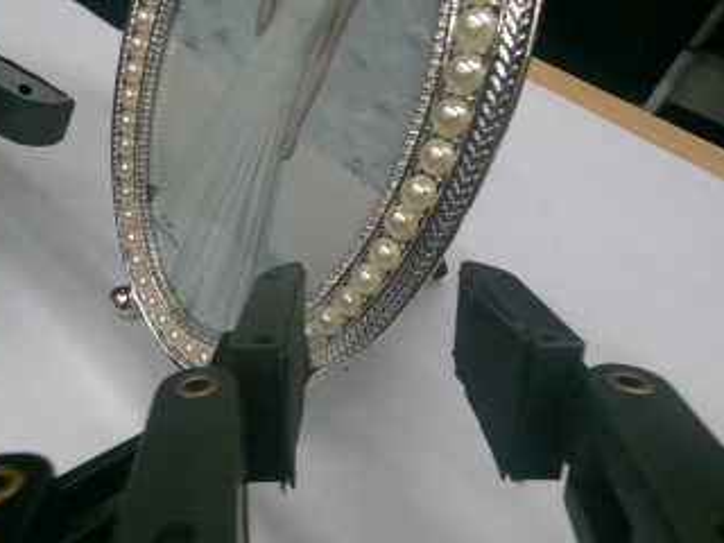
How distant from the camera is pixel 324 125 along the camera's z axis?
0.119 meters

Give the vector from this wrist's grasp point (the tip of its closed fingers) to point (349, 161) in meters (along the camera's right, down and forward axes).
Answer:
(-0.006, -0.032, 0.003)

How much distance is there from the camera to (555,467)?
0.079m

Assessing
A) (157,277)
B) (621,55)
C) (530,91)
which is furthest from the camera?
(621,55)

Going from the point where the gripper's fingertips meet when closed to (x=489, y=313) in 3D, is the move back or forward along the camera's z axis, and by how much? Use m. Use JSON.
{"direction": "back", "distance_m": 0.027}

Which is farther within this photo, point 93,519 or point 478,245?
point 478,245

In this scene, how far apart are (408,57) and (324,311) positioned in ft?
0.190

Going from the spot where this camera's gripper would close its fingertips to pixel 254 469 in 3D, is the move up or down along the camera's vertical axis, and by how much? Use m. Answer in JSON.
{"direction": "down", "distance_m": 0.025}

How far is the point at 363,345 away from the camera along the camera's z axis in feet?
0.378

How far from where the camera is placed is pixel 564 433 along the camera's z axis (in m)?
0.076

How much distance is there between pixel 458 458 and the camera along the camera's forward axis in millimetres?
171

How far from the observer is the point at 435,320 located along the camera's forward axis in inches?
8.25

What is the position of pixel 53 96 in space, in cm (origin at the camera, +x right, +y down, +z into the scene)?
(-8.7, -5.0, 13.4)

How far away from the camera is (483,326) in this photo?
0.088 meters

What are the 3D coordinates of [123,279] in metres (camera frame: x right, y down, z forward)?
(-0.095, 0.003, 0.191)

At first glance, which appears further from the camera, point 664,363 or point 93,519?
point 664,363

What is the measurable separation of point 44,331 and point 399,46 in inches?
6.04

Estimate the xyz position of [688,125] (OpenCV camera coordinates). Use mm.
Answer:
(952, -426, 1472)

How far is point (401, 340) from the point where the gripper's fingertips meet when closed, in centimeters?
9.0

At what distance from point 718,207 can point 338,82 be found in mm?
301

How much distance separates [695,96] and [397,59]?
65.58 inches

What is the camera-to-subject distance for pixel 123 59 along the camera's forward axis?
0.152 metres

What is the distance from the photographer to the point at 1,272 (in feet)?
0.593

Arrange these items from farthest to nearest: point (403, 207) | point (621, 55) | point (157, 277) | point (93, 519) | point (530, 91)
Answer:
point (621, 55) > point (530, 91) > point (157, 277) > point (403, 207) > point (93, 519)

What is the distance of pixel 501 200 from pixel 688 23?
4.872ft

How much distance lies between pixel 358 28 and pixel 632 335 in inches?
7.41

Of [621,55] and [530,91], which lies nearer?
[530,91]
